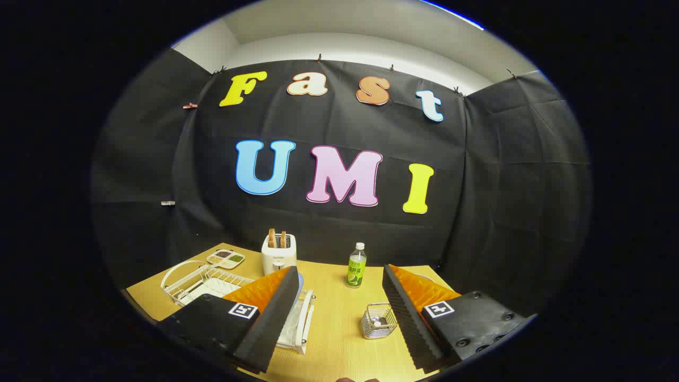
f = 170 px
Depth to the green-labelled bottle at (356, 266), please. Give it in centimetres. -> 55.1 centimetres
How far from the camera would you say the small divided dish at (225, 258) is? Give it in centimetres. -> 58.1 centimetres
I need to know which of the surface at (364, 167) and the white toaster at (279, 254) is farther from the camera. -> The surface at (364, 167)
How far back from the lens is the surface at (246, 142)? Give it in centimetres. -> 74.8 centimetres
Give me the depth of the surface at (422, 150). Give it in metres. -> 0.868 metres
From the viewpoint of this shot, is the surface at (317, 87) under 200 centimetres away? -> Yep
